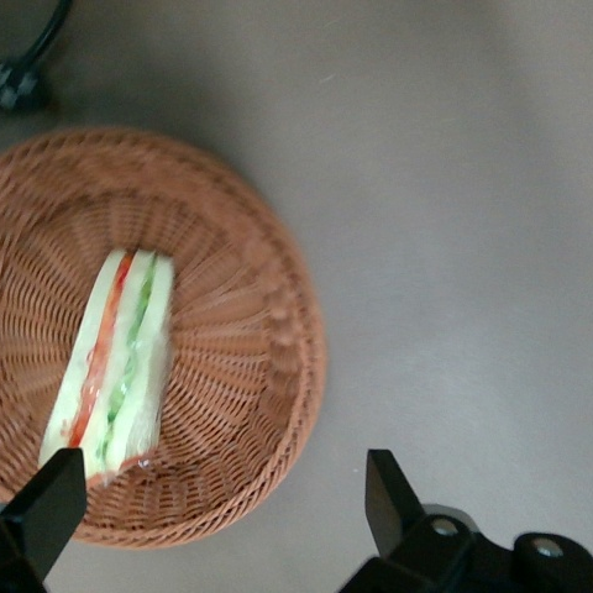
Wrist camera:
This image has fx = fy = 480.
- If the gripper moved left, as seen from its wrist camera, would that carry it toward the sandwich near column 110, row 366?
A) yes B) no
- A) yes
- In the camera image, which side of the sandwich near column 110, row 366, right or left, is the one farther from the gripper?
A) right B) left
- B) left
